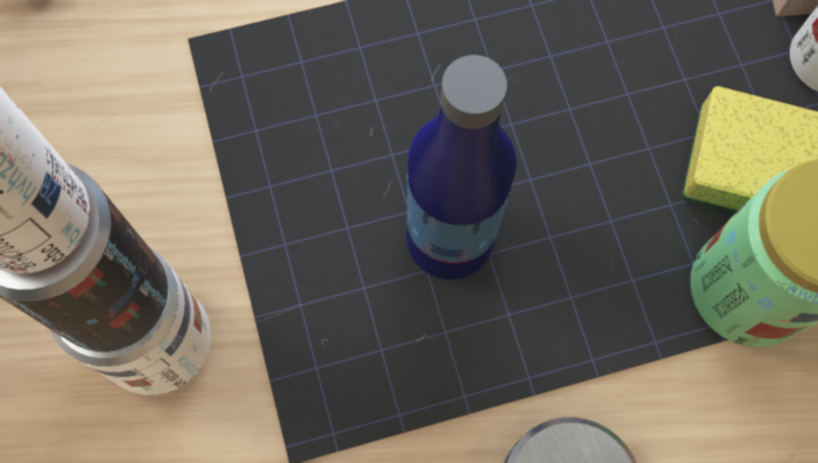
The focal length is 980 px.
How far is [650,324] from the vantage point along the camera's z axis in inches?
25.71

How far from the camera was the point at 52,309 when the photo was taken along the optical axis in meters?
0.439

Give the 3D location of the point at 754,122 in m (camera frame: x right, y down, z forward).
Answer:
(0.234, -0.074, 0.662)

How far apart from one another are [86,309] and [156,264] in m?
0.071

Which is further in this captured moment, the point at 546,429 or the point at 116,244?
the point at 546,429

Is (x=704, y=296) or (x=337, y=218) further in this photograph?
(x=337, y=218)

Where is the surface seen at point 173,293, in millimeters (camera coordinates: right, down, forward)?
(-132, 35, 548)

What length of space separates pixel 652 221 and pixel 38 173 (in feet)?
1.432

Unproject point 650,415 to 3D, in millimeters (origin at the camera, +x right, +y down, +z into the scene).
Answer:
(157, 120, 637)

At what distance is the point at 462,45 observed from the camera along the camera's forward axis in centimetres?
71.8

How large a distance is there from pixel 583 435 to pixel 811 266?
6.69 inches

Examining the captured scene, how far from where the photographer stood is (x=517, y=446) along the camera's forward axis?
59.8 centimetres

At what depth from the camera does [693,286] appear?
650 millimetres

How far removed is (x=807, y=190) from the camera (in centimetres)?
53.3

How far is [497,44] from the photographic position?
718 millimetres

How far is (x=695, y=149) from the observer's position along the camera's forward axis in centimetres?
67.8

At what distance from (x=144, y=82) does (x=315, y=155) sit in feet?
0.456

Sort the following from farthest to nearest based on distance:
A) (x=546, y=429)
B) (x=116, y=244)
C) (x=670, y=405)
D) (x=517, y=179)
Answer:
(x=517, y=179)
(x=670, y=405)
(x=546, y=429)
(x=116, y=244)

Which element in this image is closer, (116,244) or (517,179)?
(116,244)

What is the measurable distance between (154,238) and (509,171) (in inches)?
10.73

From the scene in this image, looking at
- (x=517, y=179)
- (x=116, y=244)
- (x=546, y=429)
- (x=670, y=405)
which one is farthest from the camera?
(x=517, y=179)

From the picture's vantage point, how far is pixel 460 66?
45.4cm

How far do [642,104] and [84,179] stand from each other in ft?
1.370
